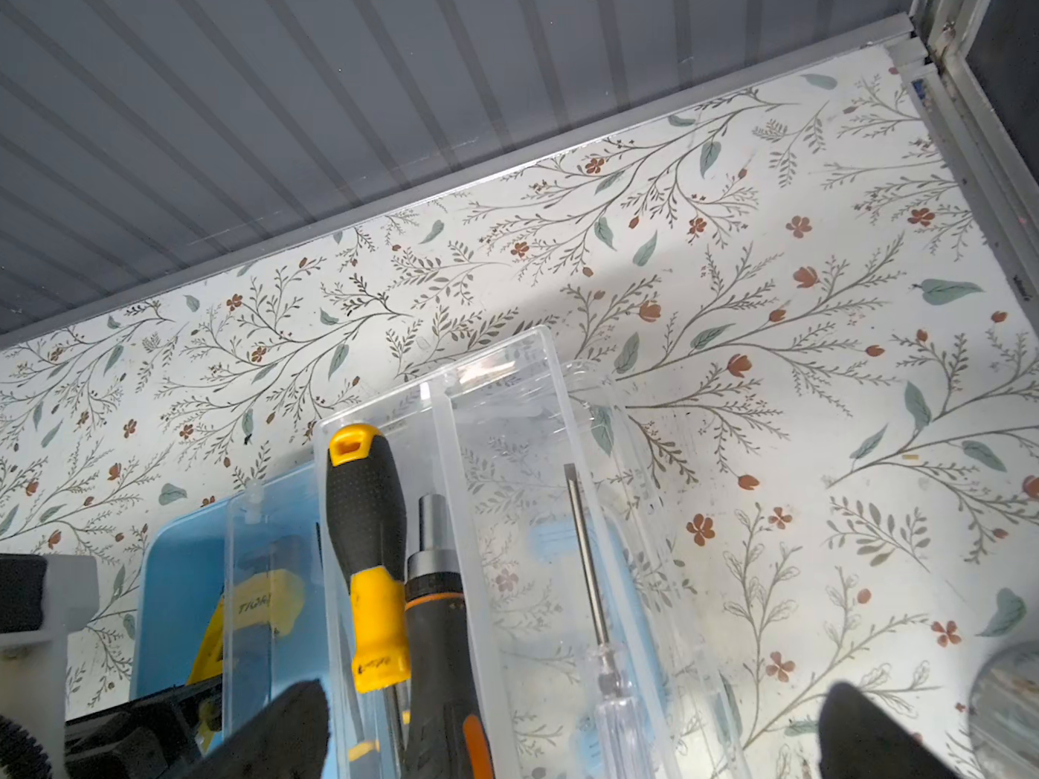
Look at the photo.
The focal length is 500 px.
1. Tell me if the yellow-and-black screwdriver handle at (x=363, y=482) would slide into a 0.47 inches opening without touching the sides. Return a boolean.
false
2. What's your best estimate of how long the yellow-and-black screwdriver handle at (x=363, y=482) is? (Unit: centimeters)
around 10.3 centimeters
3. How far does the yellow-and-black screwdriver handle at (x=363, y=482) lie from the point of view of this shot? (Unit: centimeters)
around 21.7 centimeters
